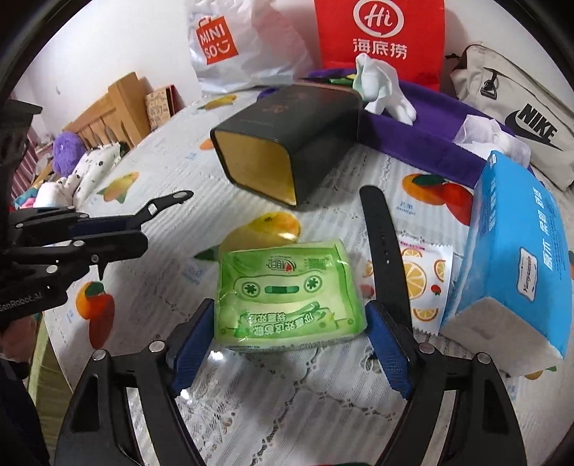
Measured from the camera, point <107, 176> is twenty-six centimetres away.
Along the camera's viewing axis, point <203, 368> is eleven centimetres out.
The camera depth at point <169, 332> is twelve centimetres.
Point <305, 254> appears at a camera distance of twelve centimetres.
From where the picture was taken, point <119, 274> is about fifteen centimetres away.
The distance from the camera to point <231, 61> comes out to twenty-nine centimetres.
